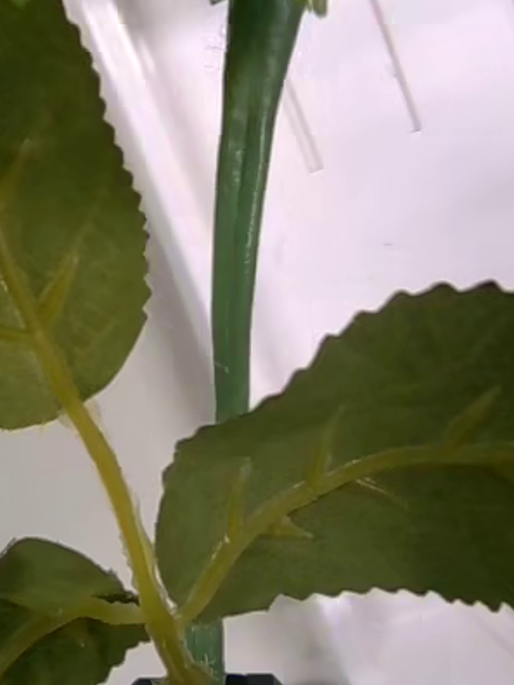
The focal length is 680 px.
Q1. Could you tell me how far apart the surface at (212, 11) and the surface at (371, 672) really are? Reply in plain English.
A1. Roughly 29 cm.

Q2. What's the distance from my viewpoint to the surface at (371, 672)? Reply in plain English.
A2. Close to 29 cm.

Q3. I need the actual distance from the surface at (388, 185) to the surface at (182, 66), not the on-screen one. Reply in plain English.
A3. approx 10 cm

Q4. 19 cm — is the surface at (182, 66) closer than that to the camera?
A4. No

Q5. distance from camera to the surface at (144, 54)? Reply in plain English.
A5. Close to 29 cm.

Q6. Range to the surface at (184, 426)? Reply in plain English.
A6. Its depth is about 31 cm.

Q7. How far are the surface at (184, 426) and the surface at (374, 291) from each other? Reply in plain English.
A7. Around 11 cm.

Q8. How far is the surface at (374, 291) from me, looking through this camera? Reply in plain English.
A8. 31 cm from the camera.

